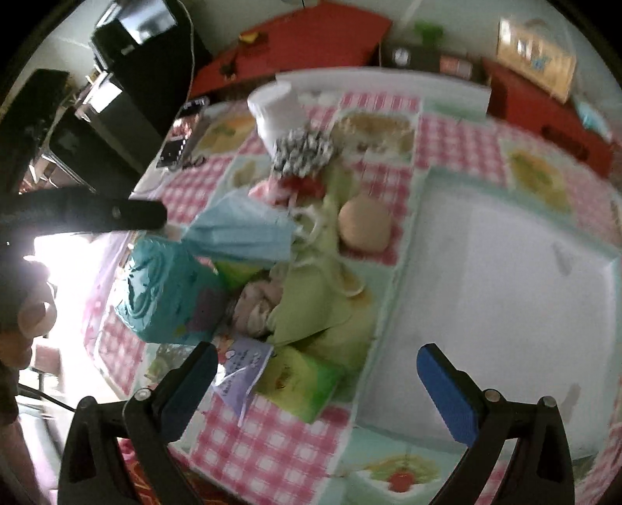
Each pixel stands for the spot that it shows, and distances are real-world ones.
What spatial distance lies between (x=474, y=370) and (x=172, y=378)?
7.03 inches

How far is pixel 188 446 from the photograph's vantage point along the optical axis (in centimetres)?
15.2

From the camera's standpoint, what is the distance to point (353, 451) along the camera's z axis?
5.23 inches

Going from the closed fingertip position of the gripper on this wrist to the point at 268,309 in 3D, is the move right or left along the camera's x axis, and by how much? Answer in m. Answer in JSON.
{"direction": "left", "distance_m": 0.035}

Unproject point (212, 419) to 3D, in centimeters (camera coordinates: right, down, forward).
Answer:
(-8.7, 12.4, 16.2)

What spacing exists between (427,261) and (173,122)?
47.7 cm

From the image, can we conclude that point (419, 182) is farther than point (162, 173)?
No

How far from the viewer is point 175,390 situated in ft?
0.210

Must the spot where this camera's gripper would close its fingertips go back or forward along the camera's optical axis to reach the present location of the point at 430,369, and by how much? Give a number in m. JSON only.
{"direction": "back", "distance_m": 0.044}

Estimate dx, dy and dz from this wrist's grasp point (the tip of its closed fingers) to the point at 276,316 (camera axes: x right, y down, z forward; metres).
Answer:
(-0.028, -0.007, 0.032)

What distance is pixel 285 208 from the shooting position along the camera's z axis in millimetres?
178

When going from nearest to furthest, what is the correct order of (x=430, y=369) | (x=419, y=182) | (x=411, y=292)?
(x=430, y=369)
(x=411, y=292)
(x=419, y=182)

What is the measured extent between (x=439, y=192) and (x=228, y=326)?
0.737ft

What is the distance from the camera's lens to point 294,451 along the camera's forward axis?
5.56 inches

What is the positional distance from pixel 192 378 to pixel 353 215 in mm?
147

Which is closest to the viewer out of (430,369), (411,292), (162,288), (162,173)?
(430,369)

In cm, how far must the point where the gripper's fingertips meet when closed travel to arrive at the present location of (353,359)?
4.7

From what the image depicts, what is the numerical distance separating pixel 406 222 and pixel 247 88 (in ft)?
1.559

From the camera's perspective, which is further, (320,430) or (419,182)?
(419,182)

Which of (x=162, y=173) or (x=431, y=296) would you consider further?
(x=162, y=173)

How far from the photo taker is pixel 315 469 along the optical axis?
0.132 meters

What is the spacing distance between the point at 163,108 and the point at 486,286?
0.745 metres

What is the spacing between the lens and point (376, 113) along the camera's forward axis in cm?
26.2

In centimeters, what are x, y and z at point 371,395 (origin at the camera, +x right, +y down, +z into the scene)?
(3.9, 8.4, 14.7)

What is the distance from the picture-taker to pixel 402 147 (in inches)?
9.06

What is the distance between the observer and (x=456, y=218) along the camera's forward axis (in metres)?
0.181

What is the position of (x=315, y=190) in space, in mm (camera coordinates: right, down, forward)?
(0, -62, 171)
